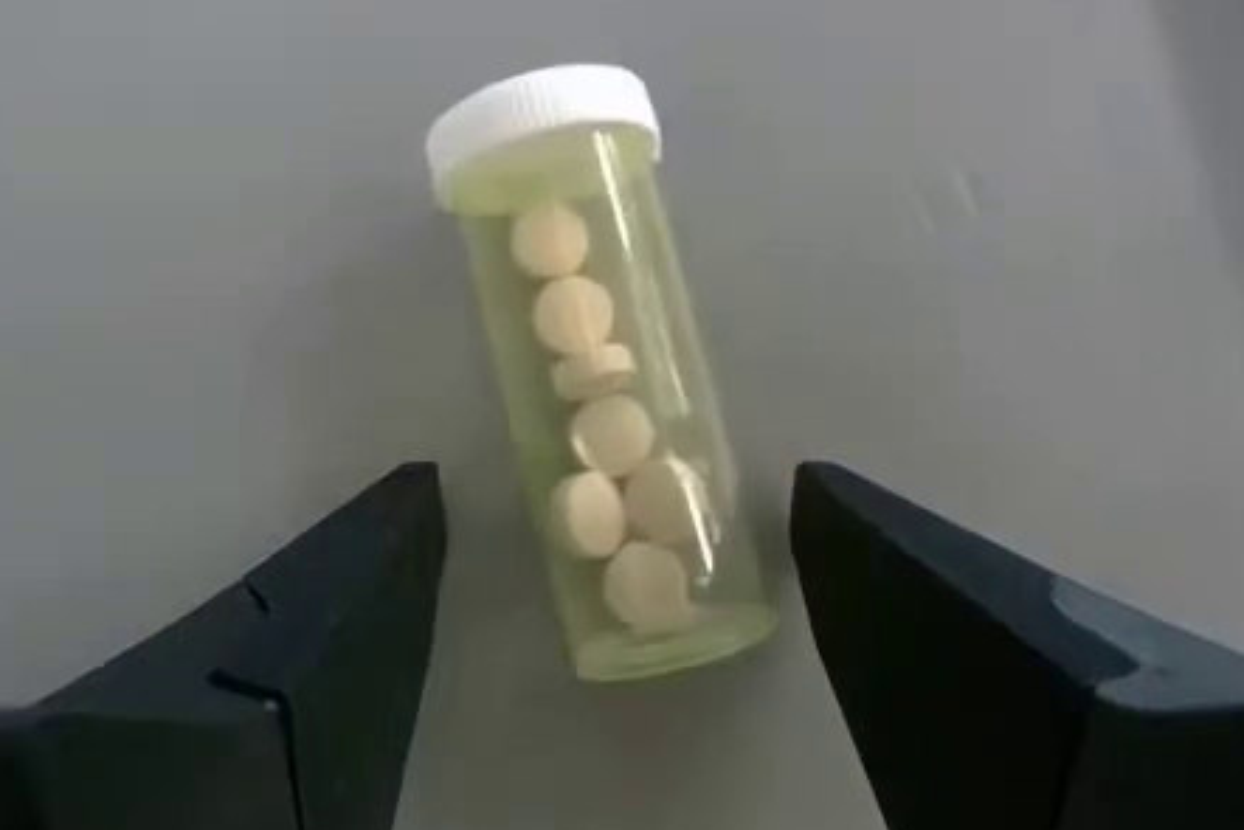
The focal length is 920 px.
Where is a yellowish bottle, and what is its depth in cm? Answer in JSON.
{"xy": [598, 445], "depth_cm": 9.9}
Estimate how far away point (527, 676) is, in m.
0.101
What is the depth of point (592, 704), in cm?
10.1
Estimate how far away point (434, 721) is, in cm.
10.0
